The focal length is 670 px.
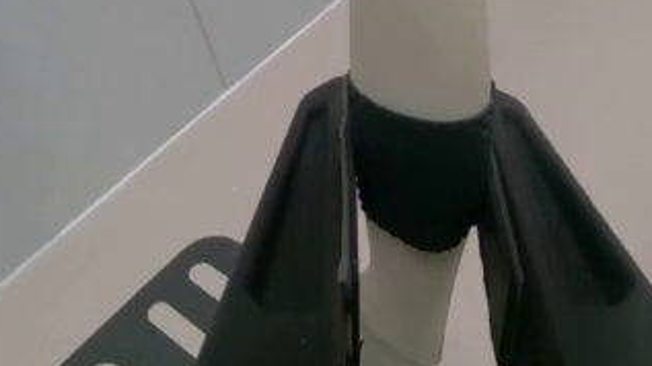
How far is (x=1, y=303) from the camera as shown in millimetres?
506

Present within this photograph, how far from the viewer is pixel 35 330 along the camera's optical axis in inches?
18.84

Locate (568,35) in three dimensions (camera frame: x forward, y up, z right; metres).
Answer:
(0.585, 0.133, 0.219)

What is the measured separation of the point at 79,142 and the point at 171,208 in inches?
3.48

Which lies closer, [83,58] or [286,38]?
[83,58]

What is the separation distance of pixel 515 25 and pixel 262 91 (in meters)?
0.25

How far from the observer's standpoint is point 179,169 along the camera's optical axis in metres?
0.58

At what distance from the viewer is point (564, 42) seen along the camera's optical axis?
22.82 inches

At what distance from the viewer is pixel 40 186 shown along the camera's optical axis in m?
0.52

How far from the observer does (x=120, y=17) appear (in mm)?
519

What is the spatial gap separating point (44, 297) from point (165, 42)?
22.2 cm

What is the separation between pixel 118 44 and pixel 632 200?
1.313 ft

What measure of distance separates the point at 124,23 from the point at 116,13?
11 millimetres

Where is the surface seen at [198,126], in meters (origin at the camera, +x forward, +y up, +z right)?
(0.620, 0.052, -0.117)

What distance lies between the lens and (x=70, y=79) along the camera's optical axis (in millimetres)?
506

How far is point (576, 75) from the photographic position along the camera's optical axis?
0.55 meters

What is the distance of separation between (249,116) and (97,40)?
155 mm

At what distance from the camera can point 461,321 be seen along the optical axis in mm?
386

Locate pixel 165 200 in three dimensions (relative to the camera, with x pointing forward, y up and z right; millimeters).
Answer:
(552, -14, -130)
